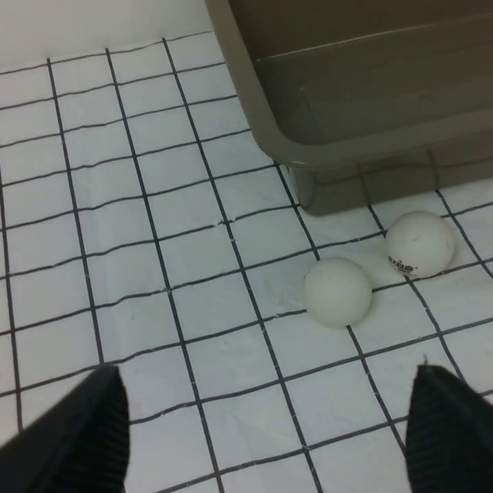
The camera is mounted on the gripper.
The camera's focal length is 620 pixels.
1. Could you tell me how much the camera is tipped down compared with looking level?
~54 degrees
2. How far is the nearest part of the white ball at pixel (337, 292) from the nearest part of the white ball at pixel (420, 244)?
~0.024 meters
